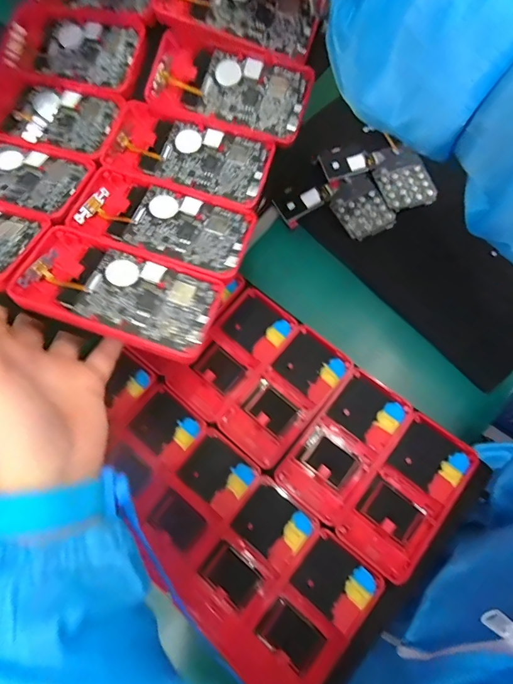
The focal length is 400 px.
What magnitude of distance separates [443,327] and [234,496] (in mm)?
257

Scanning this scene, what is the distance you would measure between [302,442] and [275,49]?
31.6 cm

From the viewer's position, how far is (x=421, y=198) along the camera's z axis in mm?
429

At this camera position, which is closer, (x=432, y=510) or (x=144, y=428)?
(x=432, y=510)

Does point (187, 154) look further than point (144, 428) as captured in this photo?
No

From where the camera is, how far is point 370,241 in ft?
1.378

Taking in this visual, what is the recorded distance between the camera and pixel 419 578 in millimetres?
396

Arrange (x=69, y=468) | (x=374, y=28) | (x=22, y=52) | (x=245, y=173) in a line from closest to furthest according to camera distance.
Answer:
1. (x=69, y=468)
2. (x=374, y=28)
3. (x=245, y=173)
4. (x=22, y=52)

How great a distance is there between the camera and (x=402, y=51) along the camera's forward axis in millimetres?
234

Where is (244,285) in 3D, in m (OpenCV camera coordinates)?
(-0.012, -0.054, 0.386)

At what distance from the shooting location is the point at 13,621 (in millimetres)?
164

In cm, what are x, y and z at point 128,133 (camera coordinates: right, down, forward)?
(-9.9, -16.2, 31.2)

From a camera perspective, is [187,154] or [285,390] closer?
[187,154]

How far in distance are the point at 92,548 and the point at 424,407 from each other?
1.440ft

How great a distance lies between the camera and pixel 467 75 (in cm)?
22.2

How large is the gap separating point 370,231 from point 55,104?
0.309 metres

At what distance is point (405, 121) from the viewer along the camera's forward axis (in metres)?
0.258

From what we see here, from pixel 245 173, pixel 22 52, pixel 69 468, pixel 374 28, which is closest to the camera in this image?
pixel 69 468

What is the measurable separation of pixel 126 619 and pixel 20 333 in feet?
0.613

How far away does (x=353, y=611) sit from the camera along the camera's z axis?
303 mm

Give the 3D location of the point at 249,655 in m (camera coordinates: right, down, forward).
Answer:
(-0.005, 0.237, 0.304)

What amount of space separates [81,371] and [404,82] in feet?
0.887

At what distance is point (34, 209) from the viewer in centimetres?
28.3
